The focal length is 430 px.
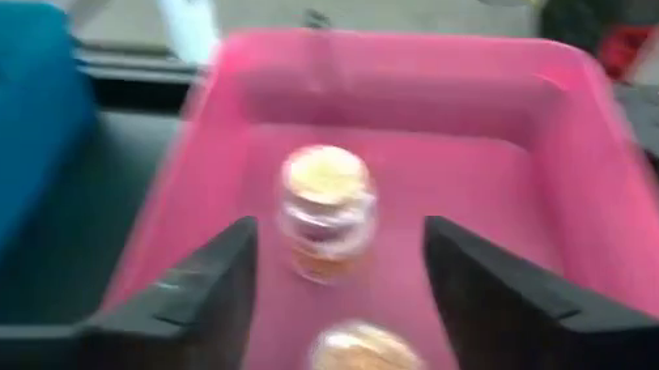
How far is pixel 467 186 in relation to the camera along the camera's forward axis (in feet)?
0.80

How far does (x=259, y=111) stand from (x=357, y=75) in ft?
0.22

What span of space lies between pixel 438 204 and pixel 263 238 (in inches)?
3.78

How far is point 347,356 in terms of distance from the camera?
0.14m

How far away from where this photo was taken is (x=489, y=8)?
1.95m

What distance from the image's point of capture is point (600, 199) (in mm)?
188

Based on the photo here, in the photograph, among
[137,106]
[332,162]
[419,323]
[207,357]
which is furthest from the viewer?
[137,106]

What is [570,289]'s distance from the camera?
0.233 ft

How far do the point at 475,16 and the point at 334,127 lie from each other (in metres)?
1.90

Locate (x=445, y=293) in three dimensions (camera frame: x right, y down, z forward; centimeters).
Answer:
(2.5, 2.4, 9.5)

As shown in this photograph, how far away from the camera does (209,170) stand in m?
0.21

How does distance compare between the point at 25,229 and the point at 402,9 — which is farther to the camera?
the point at 402,9

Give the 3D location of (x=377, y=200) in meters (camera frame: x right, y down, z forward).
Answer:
(0.026, 0.008, 0.238)

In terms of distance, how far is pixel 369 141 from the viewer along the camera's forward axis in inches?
10.37

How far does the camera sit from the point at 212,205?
0.704 ft

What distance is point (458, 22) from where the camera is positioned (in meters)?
1.87

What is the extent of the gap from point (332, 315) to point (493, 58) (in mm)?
150

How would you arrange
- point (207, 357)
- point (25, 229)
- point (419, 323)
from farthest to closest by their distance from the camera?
point (25, 229)
point (419, 323)
point (207, 357)

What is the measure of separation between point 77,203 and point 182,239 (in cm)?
10.3

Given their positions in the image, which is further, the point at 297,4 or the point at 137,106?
the point at 297,4

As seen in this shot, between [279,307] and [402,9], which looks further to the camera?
[402,9]

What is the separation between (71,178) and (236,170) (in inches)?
4.02

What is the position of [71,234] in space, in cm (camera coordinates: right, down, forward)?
(-14.1, 2.7, 22.8)
